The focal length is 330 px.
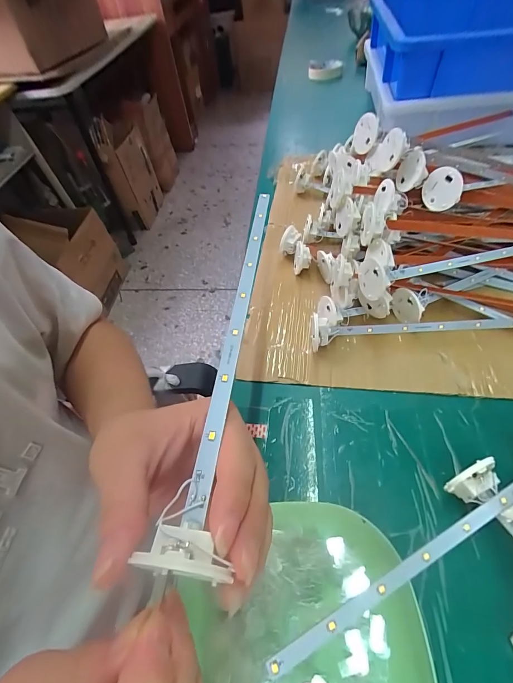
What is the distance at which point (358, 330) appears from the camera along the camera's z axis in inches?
12.83

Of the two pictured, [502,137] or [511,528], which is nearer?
[511,528]

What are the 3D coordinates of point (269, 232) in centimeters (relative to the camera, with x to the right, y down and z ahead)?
(1.8, -16.0, 48.5)

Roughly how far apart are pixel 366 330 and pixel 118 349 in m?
0.251

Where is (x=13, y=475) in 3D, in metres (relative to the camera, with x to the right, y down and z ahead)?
(-0.151, 0.083, 0.206)

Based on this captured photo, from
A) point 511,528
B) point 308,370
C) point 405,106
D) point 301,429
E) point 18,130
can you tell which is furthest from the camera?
point 18,130

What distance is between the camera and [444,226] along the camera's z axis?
1.111 feet

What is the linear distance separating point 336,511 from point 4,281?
277 mm

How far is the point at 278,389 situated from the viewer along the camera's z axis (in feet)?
1.053

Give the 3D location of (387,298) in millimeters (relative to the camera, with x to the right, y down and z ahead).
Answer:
(129, -42, 324)

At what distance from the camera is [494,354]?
0.317 metres

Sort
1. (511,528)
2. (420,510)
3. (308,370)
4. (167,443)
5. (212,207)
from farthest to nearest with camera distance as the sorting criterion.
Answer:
1. (212,207)
2. (308,370)
3. (420,510)
4. (511,528)
5. (167,443)

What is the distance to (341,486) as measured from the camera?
10.24 inches

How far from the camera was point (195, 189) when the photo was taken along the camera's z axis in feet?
7.763

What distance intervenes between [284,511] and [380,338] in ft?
0.631

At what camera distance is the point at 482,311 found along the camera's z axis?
0.330 metres

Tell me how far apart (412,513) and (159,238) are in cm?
203.7

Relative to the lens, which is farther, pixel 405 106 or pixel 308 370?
pixel 405 106

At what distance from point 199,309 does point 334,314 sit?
1.243 metres

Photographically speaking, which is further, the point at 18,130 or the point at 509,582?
the point at 18,130

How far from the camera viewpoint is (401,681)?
0.193 m

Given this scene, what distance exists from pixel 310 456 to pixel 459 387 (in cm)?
14.8

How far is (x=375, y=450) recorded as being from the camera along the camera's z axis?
0.274 m
